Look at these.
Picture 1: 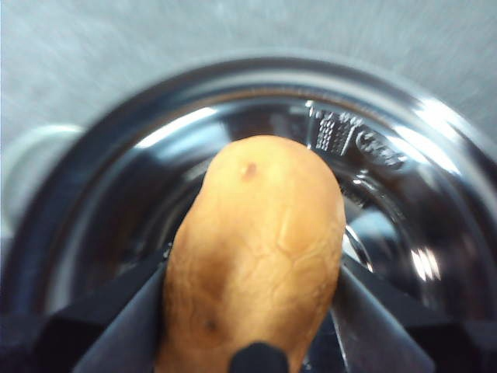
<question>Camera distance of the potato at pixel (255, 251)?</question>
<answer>8.6 centimetres.</answer>
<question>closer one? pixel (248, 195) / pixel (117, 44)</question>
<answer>Pixel (248, 195).</answer>
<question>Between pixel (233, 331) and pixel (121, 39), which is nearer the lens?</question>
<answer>Pixel (233, 331).</answer>
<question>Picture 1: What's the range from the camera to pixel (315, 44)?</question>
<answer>33.5 centimetres.</answer>
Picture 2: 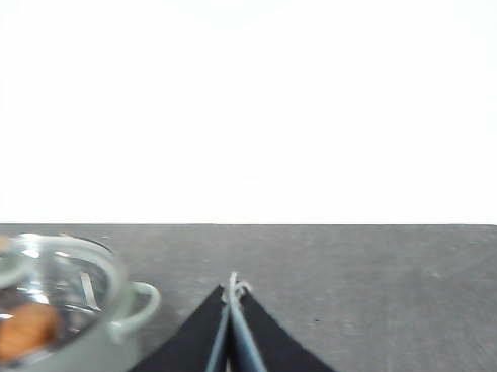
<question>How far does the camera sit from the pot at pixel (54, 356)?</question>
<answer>37.6 centimetres.</answer>
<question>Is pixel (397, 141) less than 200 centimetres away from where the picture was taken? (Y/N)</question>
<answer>Y.</answer>
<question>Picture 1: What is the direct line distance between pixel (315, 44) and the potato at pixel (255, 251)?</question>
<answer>29.7 centimetres.</answer>
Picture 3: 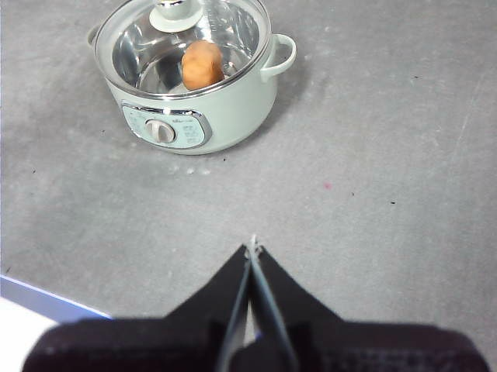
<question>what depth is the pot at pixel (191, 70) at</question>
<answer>49.7 centimetres.</answer>
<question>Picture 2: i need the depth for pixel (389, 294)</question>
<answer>65.6 centimetres.</answer>
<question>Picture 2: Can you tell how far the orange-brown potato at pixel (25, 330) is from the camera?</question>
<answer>44.7 centimetres.</answer>
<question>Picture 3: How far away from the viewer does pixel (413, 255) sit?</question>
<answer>43.7 centimetres.</answer>
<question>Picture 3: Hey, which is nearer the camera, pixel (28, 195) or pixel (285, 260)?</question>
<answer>Pixel (285, 260).</answer>
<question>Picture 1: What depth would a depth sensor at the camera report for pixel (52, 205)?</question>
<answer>17.6 centimetres.</answer>
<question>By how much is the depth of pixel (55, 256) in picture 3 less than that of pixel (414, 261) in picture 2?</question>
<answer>26.3 centimetres.</answer>
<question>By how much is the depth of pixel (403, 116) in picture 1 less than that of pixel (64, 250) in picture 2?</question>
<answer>36.6 centimetres.</answer>
